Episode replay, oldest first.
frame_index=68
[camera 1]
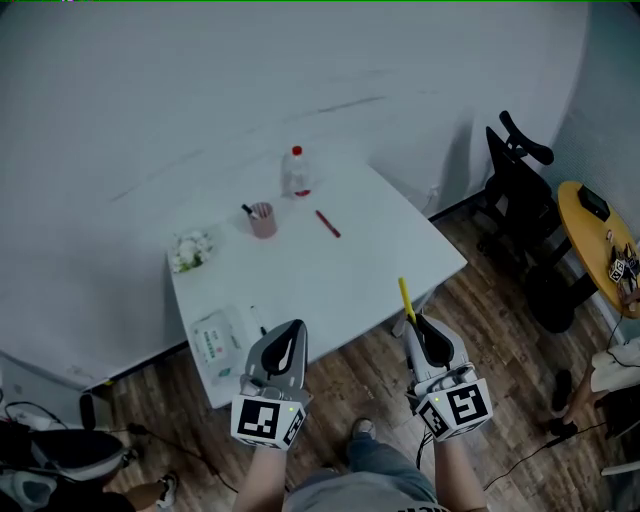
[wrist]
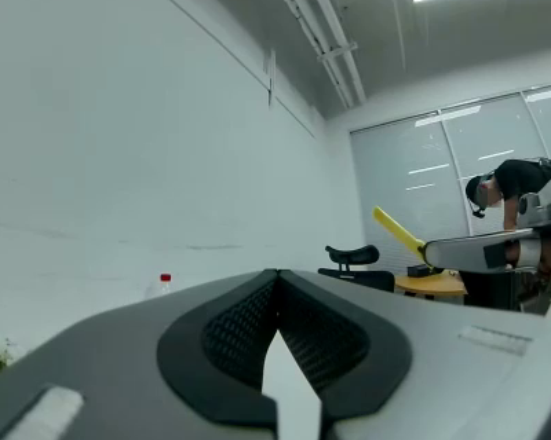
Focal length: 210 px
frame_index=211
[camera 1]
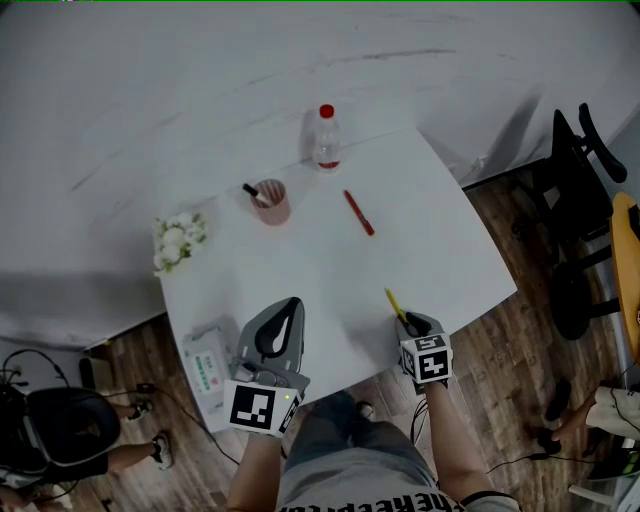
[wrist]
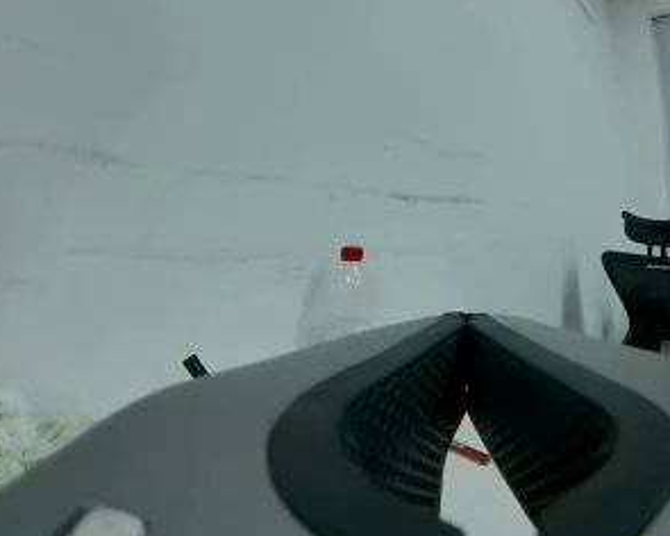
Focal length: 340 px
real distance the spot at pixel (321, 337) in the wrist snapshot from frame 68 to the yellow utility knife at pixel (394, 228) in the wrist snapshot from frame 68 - 18 cm.
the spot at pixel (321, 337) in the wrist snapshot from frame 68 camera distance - 8 cm.
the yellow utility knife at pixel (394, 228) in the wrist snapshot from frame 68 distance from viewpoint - 22 cm.
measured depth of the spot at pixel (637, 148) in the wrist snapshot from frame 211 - 137 cm.
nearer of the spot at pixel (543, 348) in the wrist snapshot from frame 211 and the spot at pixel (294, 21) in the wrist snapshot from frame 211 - The spot at pixel (543, 348) in the wrist snapshot from frame 211.
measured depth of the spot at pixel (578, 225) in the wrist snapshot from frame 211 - 110 cm.
